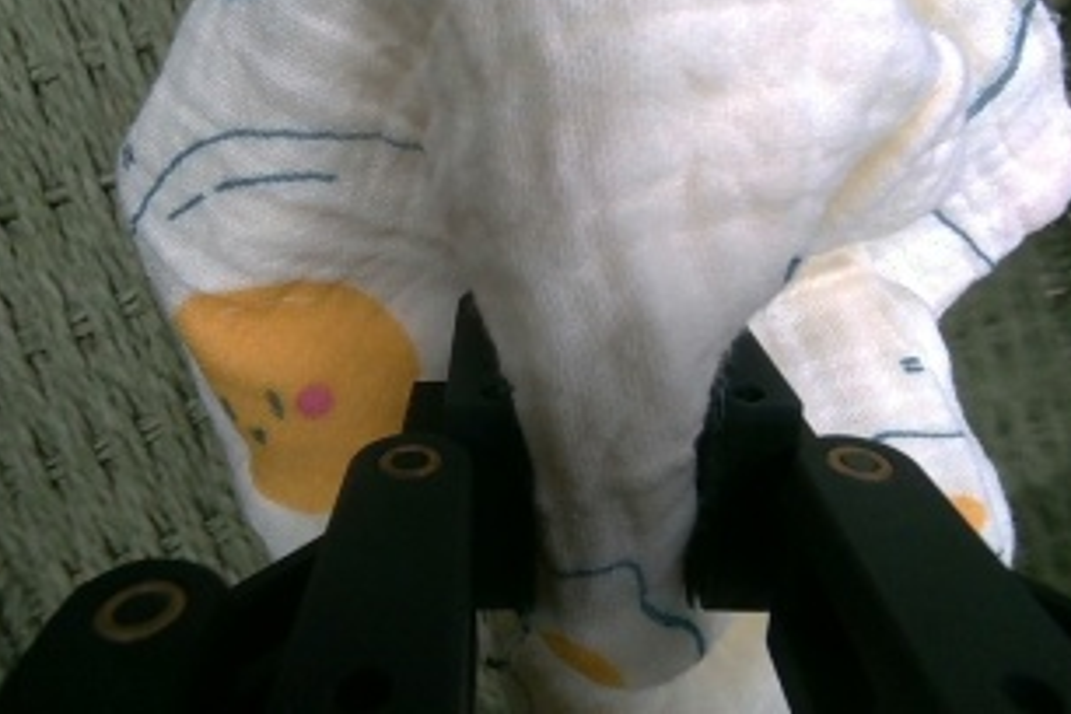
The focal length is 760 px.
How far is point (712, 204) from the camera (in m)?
0.073
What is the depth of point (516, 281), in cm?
7.6
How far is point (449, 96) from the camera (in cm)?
7.8
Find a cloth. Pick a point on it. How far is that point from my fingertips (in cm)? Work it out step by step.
Where the fingertips would meet: pixel (590, 337), depth ≈ 11.2 cm
Cloth: pixel (659, 106), depth ≈ 7.1 cm
Forward = object depth - fingertip depth = 7.1 - 11.2 = -4.1 cm
Right of the fingertips ≈ 0.3 cm
Down from the fingertips ≈ -2.4 cm
Total distance = √(forward² + right² + down²) = √((-4.1)² + 0.3² + (-2.4)²) = 4.8 cm
